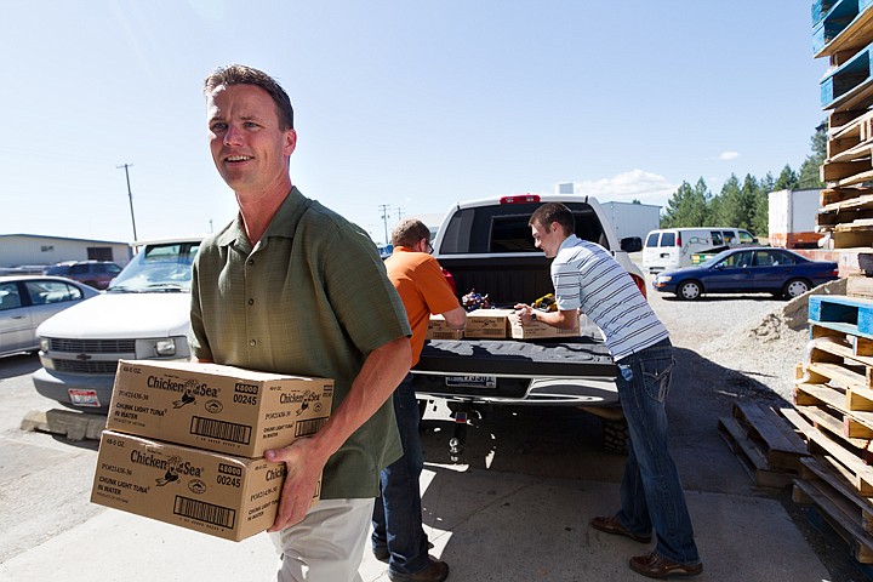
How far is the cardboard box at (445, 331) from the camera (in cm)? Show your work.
Endpoints: (427, 330), (463, 330)
Actual size ≈ 27.4 cm
Size in the image = 463 - 427 = 36 px
Focal length ≈ 520 px
Depth = focal length × actual size / size in the image = 520 × 27.4 / 36 = 395.8 cm
